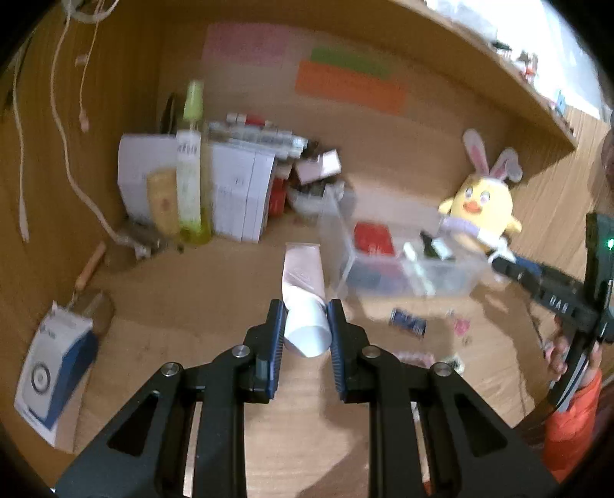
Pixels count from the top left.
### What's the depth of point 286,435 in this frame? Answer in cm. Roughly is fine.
15 cm

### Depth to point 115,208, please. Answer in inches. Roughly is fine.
11 in

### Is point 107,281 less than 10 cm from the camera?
nope

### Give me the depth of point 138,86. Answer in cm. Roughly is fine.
24 cm

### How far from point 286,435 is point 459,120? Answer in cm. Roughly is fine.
61 cm

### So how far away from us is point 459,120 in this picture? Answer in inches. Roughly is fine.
15 in

